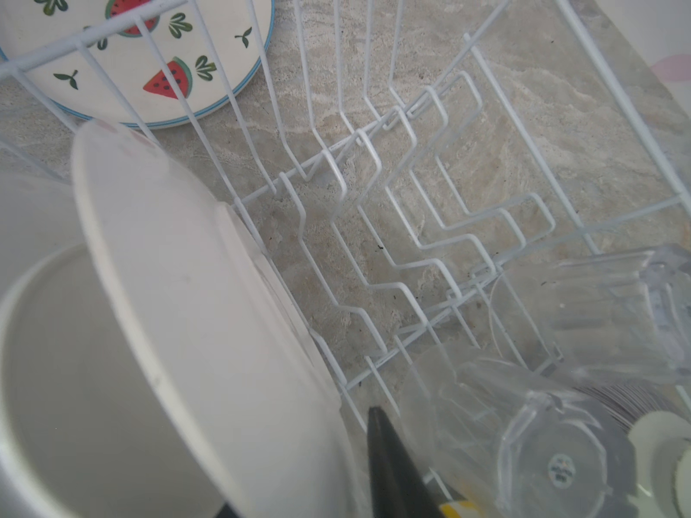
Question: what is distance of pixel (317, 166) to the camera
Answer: about 24.5 cm

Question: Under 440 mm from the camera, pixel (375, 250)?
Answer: yes

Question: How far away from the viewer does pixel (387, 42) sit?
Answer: about 27.5 cm

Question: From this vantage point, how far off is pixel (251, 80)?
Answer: about 24.4 cm

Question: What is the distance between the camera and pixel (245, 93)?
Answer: about 24.2 cm

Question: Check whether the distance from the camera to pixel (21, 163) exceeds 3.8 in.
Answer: yes

